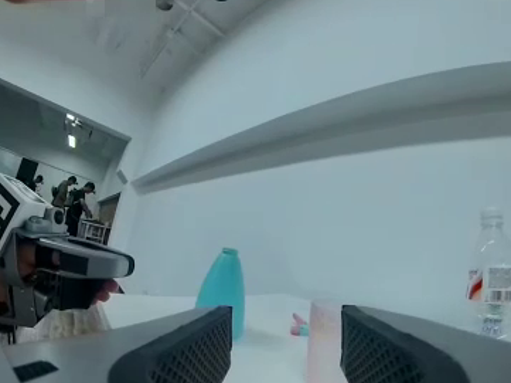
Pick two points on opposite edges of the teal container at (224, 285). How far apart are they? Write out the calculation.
Actual span ≈ 7.1 cm
Edges: (198, 295), (244, 295)
Span in the image = 244 − 198 = 46 px
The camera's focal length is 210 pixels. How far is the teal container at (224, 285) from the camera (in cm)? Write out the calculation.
Distance = focal length × actual span ÷ span in the image = 210 × 7.1 ÷ 46 = 32.4 cm
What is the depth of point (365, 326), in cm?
8.4
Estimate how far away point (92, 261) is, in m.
0.178
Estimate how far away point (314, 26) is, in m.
1.026
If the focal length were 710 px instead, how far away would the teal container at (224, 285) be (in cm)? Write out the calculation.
Distance = focal length × actual span ÷ span in the image = 710 × 7.1 ÷ 46 = 109.6 cm
